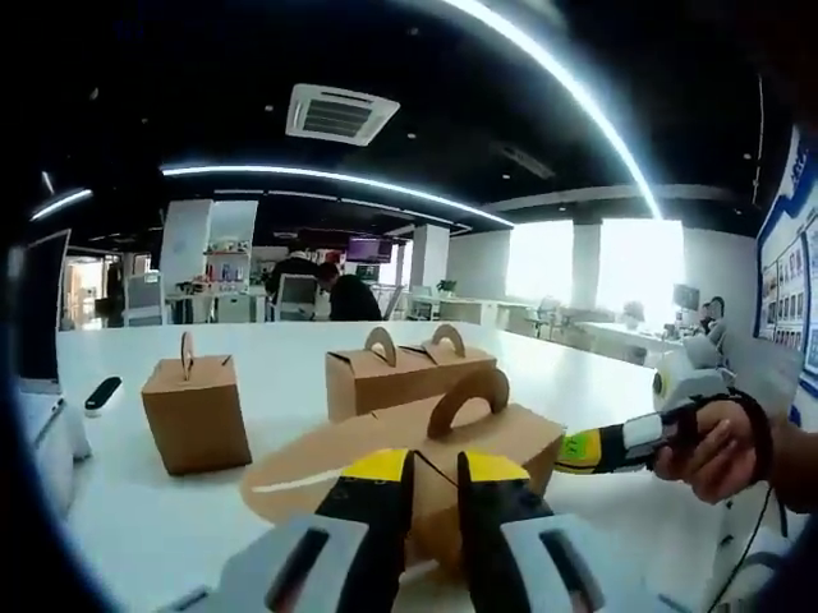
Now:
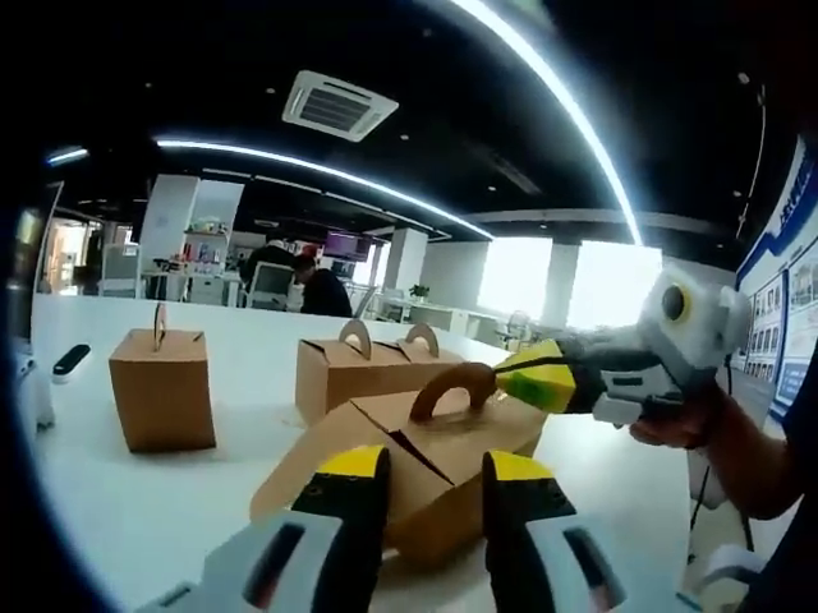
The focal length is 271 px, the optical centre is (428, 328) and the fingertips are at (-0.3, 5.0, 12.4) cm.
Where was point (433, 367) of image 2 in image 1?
[459, 369]
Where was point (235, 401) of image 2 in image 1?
[269, 417]
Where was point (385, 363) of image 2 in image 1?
[410, 369]
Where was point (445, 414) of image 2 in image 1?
[465, 424]
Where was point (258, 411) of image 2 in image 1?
[292, 425]
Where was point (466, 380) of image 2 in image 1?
[483, 390]
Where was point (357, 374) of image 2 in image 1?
[383, 383]
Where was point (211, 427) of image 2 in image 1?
[246, 445]
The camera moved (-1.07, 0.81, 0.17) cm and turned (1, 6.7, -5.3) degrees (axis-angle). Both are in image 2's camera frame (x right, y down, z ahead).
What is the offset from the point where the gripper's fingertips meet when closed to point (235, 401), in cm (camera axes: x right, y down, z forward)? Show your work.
In image 1: (269, 417)
Lens distortion: too large to triangulate
Estimated depth ≈ 25.2 cm
Right of the camera ≈ -22.9 cm
Down from the camera ≈ 8.6 cm
From the fingertips = (right, down, depth) - fingertips = (-22.9, 8.6, 25.2) - (-0.3, 5.0, 12.4) = (-22.6, 3.6, 12.8) cm
Between the fingers? no
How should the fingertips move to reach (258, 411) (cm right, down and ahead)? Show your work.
In image 1: (292, 425)
Lens distortion: too large to triangulate
Estimated depth ≈ 25.2 cm
Right of the camera ≈ -19.2 cm
Down from the camera ≈ 9.4 cm
From the fingertips = (right, down, depth) - fingertips = (-19.2, 9.4, 25.2) - (-0.3, 5.0, 12.4) = (-18.9, 4.4, 12.8) cm
Between the fingers? no
